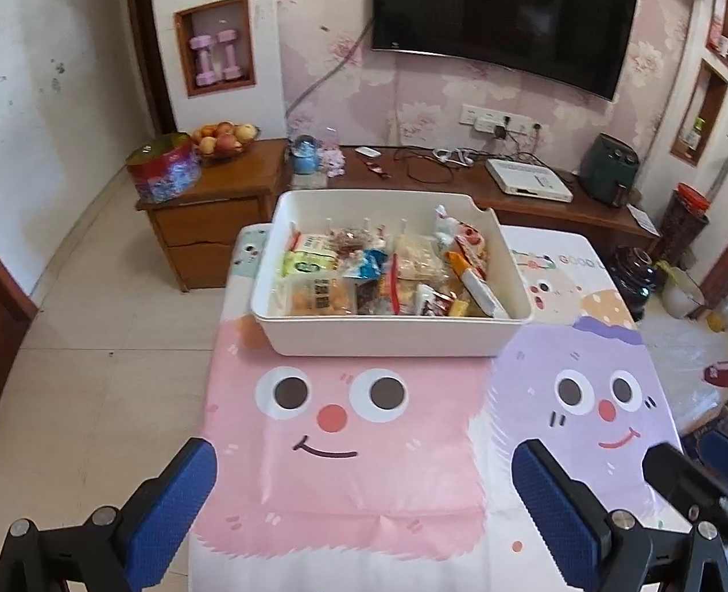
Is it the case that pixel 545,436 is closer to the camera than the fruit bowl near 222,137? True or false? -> true
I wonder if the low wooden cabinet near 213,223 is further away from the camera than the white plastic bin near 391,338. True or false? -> true
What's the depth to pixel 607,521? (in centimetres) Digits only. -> 5.7
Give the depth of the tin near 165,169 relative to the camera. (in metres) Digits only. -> 0.930
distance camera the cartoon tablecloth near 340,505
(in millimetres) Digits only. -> 308
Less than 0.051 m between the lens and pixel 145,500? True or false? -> false
